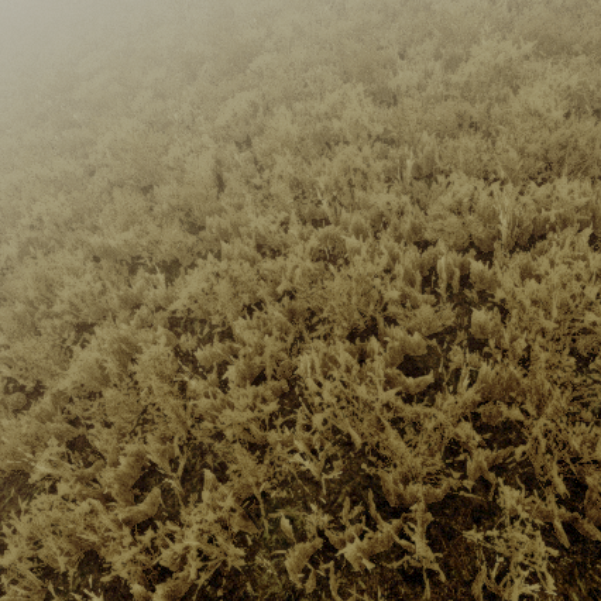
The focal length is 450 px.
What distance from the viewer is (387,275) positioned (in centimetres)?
384

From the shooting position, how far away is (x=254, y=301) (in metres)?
4.27

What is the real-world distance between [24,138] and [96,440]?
251 inches

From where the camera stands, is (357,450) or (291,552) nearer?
(291,552)

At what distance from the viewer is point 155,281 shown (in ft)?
14.5

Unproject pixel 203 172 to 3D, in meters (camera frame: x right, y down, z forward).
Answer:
(-1.22, -1.61, 5.38)

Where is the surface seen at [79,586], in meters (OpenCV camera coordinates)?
(-1.48, 1.86, 3.13)

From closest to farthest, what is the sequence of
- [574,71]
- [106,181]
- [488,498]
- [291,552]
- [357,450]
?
[291,552], [488,498], [357,450], [574,71], [106,181]

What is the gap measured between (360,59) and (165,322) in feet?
14.6

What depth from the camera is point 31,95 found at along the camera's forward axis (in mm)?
9764

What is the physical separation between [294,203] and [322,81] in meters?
3.15

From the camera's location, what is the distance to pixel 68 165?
6268 millimetres

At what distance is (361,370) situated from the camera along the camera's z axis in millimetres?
3378

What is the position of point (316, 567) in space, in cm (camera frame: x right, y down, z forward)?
(7, 155, 293)

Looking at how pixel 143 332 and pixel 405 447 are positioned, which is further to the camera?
pixel 143 332

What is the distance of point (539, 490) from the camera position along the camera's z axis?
2.95 metres

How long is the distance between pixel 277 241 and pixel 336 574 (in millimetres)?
2832

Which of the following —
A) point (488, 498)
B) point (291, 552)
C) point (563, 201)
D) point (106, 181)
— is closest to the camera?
point (291, 552)

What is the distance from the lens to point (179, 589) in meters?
2.91

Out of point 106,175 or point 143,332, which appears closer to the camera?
point 143,332

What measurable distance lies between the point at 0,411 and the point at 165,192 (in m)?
2.98

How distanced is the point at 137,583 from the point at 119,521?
45 centimetres

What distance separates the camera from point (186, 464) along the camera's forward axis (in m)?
3.50
